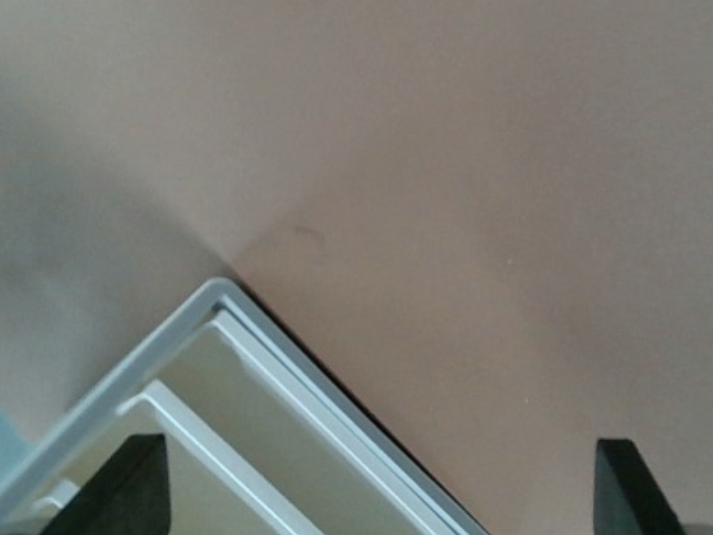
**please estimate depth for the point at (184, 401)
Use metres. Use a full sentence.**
The point at (184, 401) has a depth from the camera of 0.442 m.

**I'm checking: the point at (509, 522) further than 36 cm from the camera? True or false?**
true

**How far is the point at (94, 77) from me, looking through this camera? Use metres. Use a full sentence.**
The point at (94, 77) sits 0.434 m from the camera.

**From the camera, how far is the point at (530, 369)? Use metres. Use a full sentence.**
In this image, the depth of the point at (530, 369) is roughly 0.401 m.

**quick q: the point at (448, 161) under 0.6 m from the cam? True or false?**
true

